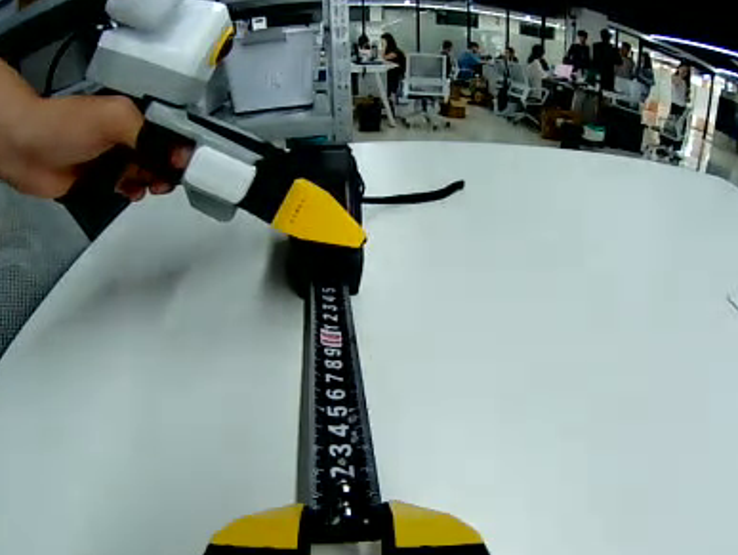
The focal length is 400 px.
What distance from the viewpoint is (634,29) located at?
4.277 meters

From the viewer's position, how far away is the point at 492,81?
4929 mm

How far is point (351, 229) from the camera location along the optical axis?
0.216 meters

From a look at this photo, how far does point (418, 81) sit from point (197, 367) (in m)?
3.946

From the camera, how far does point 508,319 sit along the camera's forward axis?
0.738 ft

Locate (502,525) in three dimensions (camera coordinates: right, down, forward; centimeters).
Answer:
(5.0, 8.9, 12.1)

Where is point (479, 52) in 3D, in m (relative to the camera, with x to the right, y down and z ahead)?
(1.671, -3.398, 5.227)

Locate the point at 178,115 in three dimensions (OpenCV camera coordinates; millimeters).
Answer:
(-102, -91, 191)

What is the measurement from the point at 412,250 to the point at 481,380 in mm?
132

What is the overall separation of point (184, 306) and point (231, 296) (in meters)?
0.033

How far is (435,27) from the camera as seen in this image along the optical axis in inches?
206.70

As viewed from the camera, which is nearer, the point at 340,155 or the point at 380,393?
the point at 380,393

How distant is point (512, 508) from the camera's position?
0.127 meters

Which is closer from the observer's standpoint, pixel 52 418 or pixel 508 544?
pixel 508 544

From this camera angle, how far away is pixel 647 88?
3.934 meters

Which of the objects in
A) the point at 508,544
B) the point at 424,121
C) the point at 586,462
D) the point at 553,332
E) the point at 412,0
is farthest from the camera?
the point at 412,0

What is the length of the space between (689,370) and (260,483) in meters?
0.241

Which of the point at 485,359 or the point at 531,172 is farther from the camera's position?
the point at 531,172

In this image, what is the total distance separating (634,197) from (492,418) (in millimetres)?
432

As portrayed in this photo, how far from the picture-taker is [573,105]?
3.983 metres

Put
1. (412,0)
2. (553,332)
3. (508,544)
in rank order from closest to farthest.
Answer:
1. (508,544)
2. (553,332)
3. (412,0)

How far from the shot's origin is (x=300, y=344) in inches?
8.25

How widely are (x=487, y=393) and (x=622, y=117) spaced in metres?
5.048
